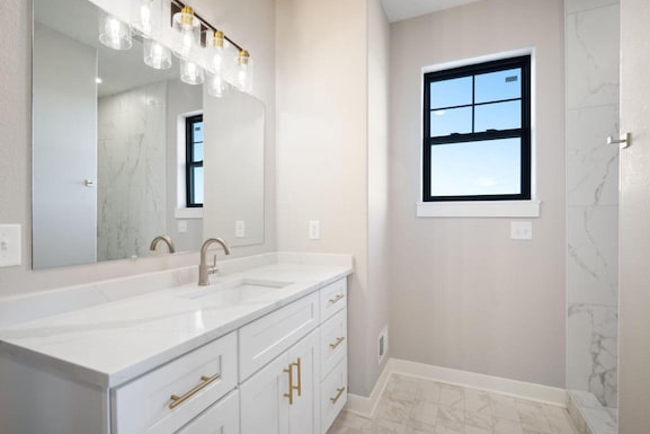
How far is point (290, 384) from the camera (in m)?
1.22
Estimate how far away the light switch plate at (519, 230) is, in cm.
208.4
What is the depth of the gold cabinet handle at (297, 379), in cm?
128.3
